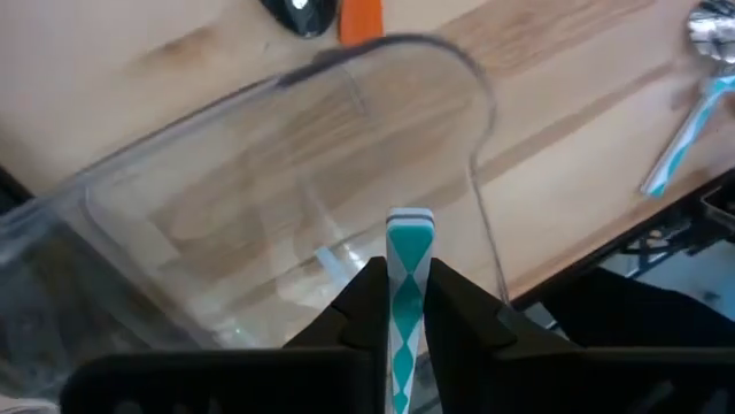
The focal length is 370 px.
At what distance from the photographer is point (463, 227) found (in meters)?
0.26

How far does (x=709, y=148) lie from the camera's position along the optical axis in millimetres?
317

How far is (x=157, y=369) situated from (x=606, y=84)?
295mm

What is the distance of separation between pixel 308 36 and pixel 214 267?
0.443 ft

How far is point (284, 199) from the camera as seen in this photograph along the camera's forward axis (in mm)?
207

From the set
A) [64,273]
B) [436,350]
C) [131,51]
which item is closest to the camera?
[436,350]

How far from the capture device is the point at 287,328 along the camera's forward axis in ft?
0.82

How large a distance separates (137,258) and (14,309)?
0.192 feet

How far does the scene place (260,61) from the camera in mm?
172

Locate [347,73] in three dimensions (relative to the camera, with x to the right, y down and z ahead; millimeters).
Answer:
(-12, -69, 188)

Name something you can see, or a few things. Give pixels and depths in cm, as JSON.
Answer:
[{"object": "light-blue striped spoon handle", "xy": [409, 248], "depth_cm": 8.4}]

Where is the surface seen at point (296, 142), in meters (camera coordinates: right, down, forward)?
(-0.039, -0.036, 0.195)

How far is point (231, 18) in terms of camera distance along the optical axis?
0.527ft

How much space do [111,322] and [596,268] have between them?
1.220 feet

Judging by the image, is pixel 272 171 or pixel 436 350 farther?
pixel 272 171

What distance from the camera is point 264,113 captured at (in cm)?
18.3

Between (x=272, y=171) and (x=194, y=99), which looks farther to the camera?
(x=272, y=171)

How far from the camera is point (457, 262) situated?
0.28 metres
